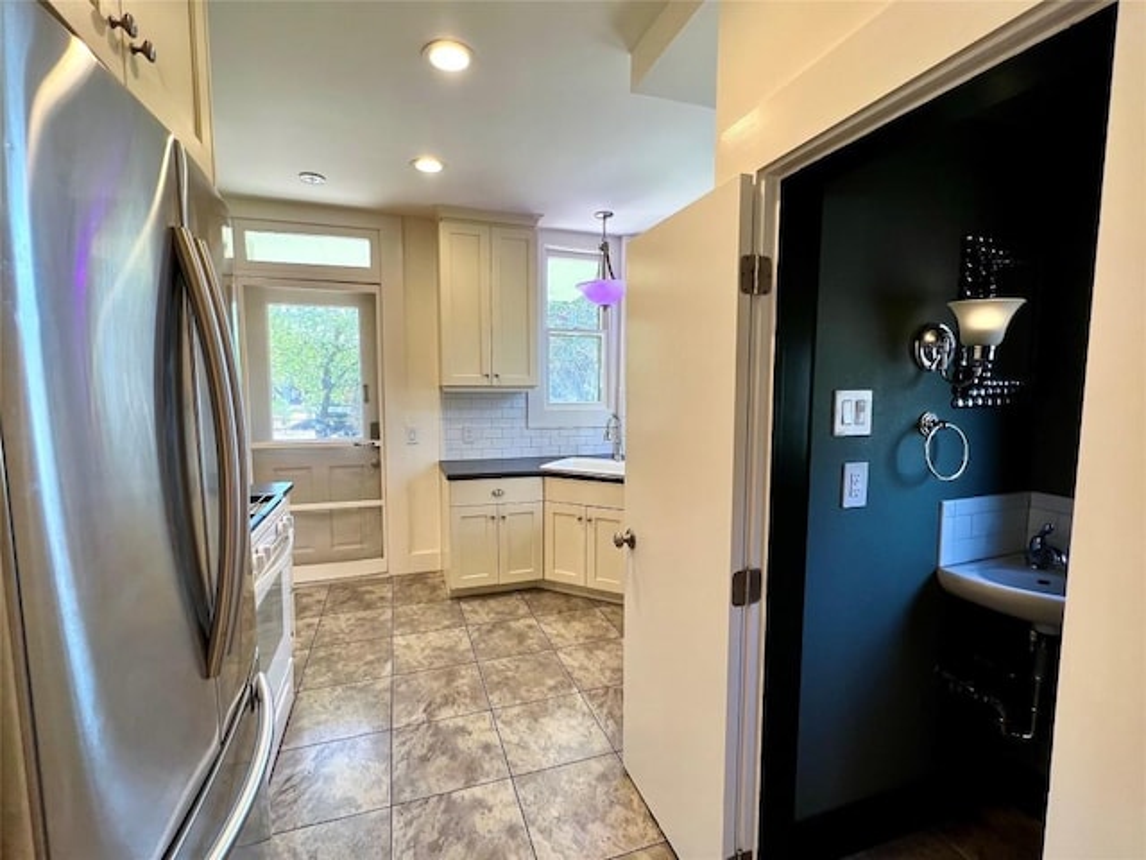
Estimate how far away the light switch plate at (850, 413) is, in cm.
148.4
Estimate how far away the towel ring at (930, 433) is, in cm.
161.7
